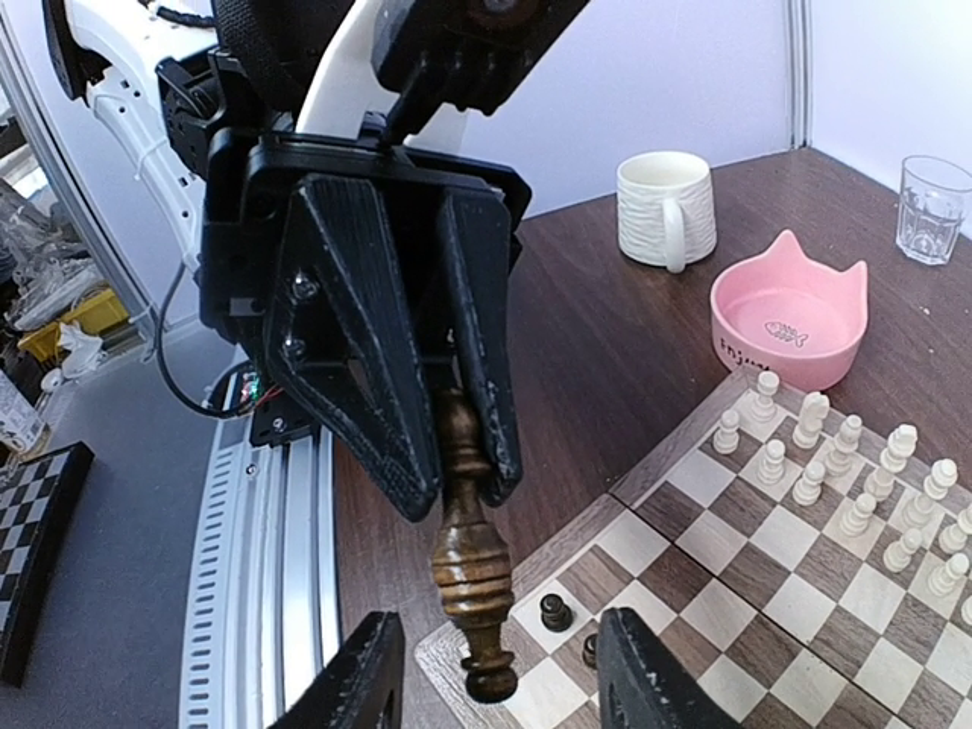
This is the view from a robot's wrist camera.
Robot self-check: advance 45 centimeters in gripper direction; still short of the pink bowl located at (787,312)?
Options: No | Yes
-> No
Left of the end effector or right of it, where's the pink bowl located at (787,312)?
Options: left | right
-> right
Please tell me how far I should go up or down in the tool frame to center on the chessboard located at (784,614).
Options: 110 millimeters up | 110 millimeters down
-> 110 millimeters down
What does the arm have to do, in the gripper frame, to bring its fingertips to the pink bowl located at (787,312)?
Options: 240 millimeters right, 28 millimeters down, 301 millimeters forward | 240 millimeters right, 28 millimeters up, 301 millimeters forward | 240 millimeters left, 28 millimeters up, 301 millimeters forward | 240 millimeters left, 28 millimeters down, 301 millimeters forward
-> 240 millimeters right, 28 millimeters down, 301 millimeters forward
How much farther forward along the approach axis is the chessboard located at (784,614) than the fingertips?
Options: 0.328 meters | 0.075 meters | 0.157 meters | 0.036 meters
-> 0.075 meters
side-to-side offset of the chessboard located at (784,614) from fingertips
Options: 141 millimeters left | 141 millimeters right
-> 141 millimeters right
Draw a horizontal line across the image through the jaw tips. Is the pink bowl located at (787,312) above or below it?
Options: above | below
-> above
